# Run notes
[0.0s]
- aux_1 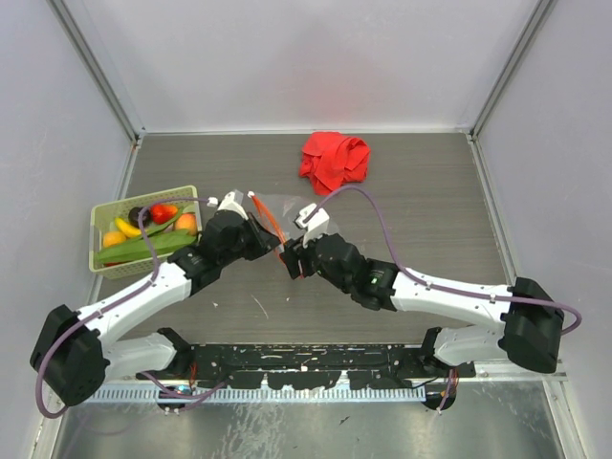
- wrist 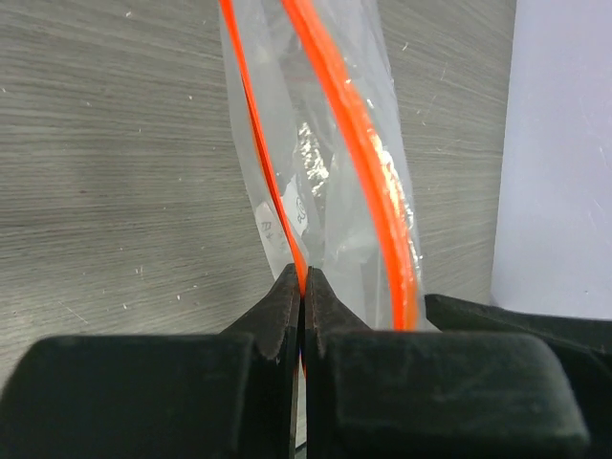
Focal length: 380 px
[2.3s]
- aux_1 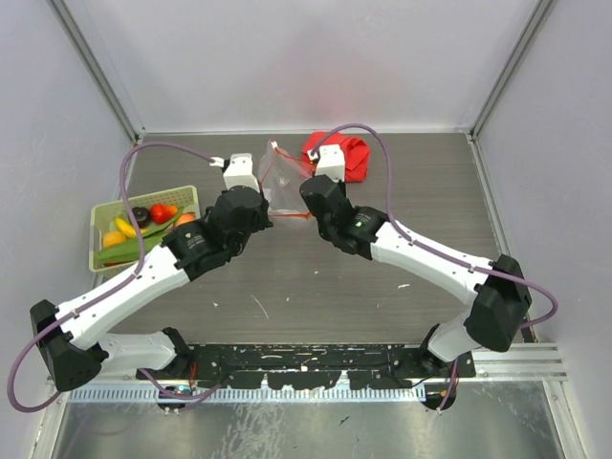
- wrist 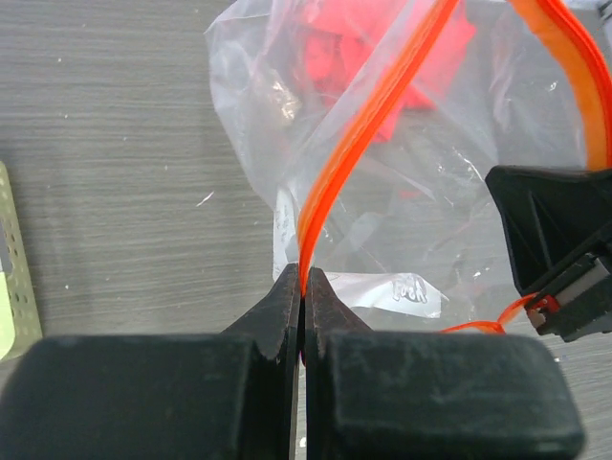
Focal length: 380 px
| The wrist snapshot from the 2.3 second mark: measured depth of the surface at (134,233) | 15 inches. |
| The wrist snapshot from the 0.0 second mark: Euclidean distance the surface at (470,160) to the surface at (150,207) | 19 inches. |
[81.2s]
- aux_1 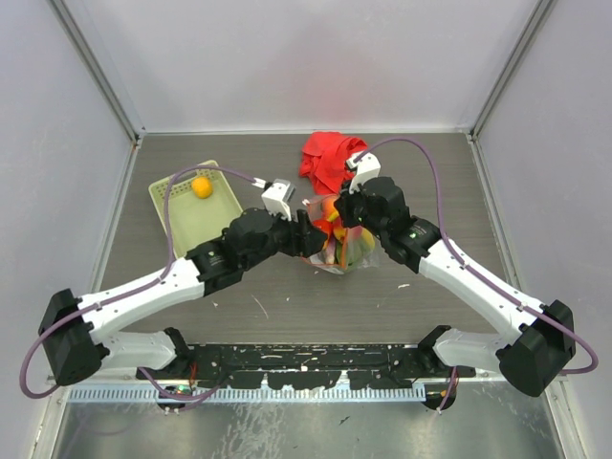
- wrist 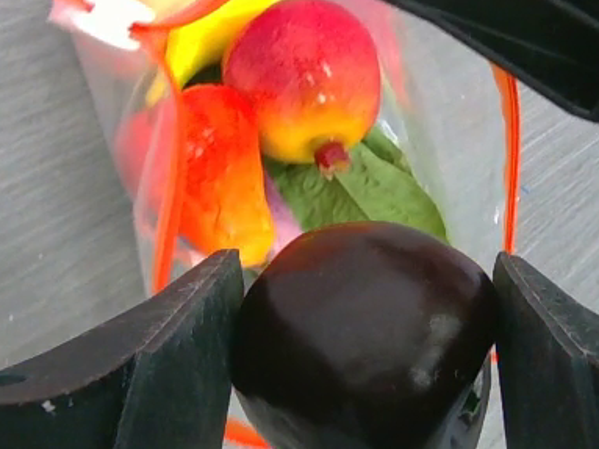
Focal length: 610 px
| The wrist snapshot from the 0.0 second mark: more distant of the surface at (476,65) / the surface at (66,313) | The surface at (476,65). |
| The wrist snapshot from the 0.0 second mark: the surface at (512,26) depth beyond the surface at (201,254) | 14 inches. |
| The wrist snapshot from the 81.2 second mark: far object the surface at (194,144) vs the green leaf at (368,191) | The green leaf at (368,191). |
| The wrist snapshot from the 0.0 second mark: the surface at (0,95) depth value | 7 inches. |
